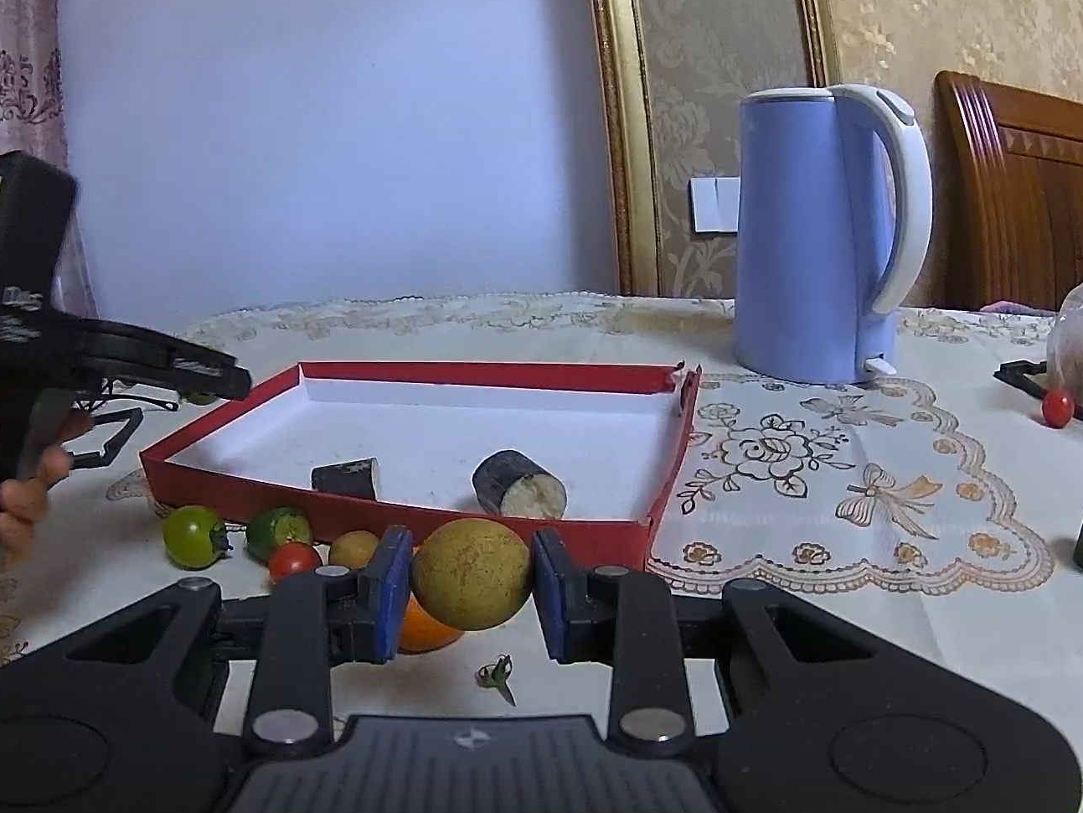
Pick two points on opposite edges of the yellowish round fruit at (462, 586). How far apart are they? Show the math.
True span: about 2.4 cm
Opposite edges: (438, 620), (506, 528)
Apparent span = sqrt((506 - 438)^2 + (620 - 528)^2) = 114 px
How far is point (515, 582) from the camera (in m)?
0.121
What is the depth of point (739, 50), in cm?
83.8
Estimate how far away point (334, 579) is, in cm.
9.6
